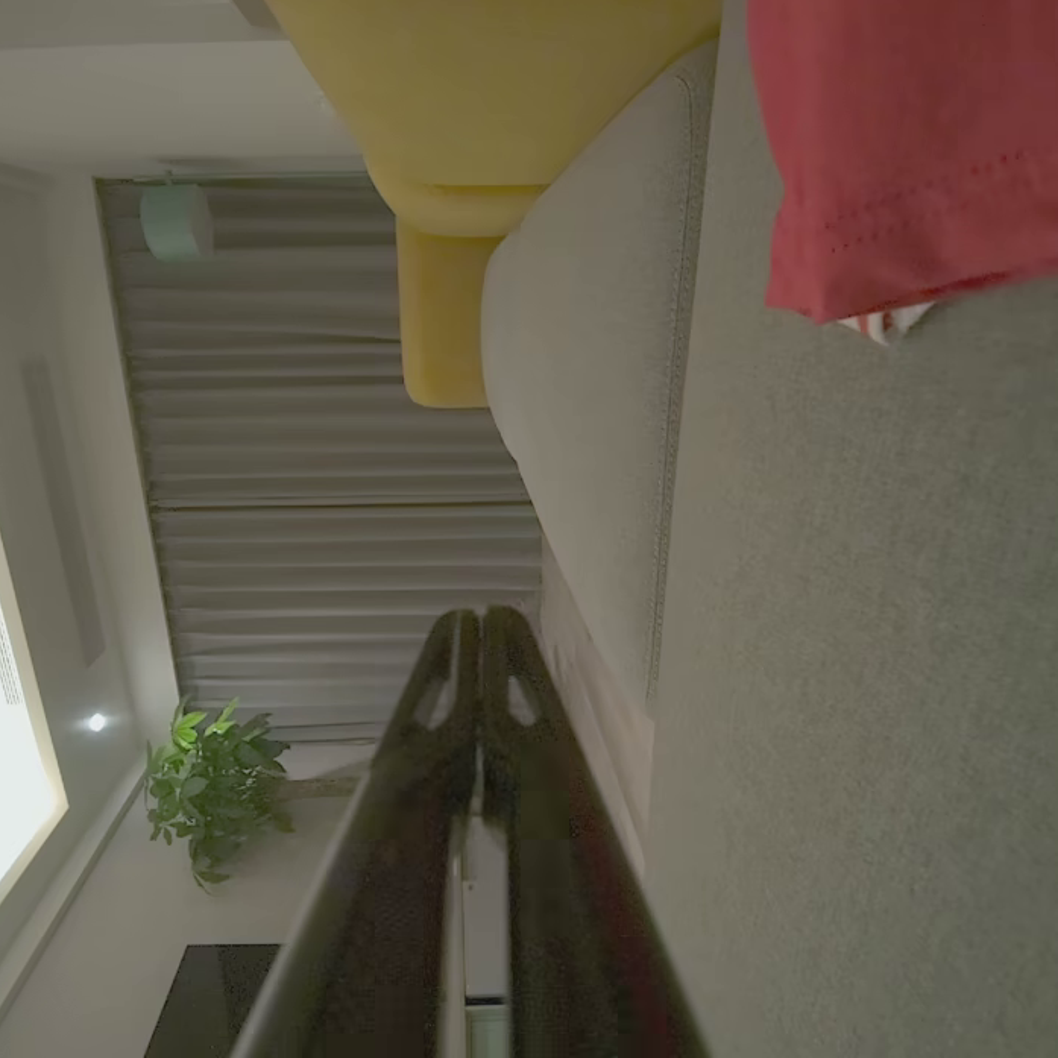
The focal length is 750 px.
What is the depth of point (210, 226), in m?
3.007
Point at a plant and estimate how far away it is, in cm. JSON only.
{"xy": [211, 767], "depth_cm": 336.5}
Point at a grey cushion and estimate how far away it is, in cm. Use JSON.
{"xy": [589, 278], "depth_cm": 69.8}
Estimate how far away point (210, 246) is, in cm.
302.7
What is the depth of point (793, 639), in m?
0.248
